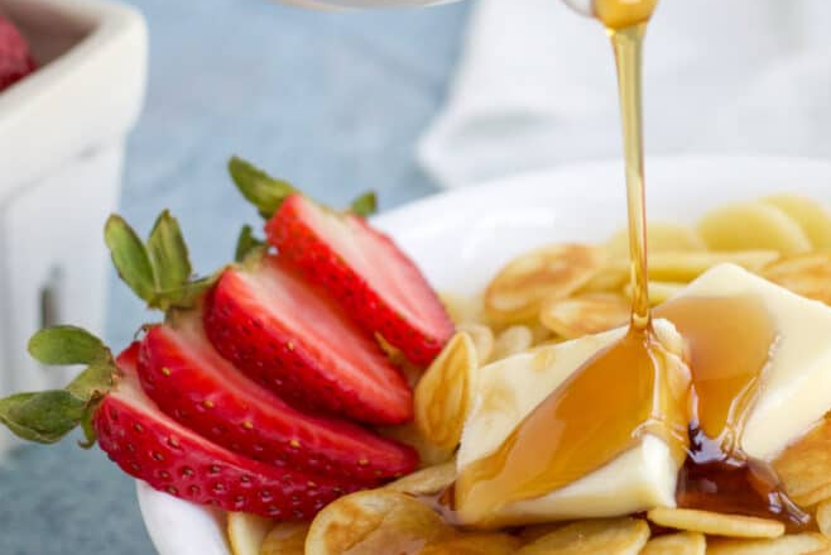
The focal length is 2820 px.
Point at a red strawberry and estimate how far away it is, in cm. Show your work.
Pixel: (255, 410)
Edge pixels: (142, 353), (399, 475)
Apparent span = sqrt((399 - 142)**2 + (475 - 353)**2) = 284 px
True span ~ 4.3 cm
Depth = focal length * true span / apparent span = 2820 * 4.3 / 284 = 42.7 cm
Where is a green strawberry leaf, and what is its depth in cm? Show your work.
Pixel: (130, 259)
Edge pixels: (110, 216), (152, 304)
Apparent span = sqrt((152 - 110)**2 + (304 - 216)**2) = 98 px
True span ~ 1.5 cm
Depth = focal length * true span / apparent span = 2820 * 1.5 / 98 = 43.2 cm
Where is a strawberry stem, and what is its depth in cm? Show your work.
Pixel: (280, 189)
Edge pixels: (229, 175), (376, 210)
Apparent span = sqrt((376 - 229)**2 + (210 - 175)**2) = 151 px
True span ~ 2.5 cm
Depth = focal length * true span / apparent span = 2820 * 2.5 / 151 = 46.7 cm
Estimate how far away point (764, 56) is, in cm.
64.2
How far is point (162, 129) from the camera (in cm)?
60.8
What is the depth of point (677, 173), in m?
0.504
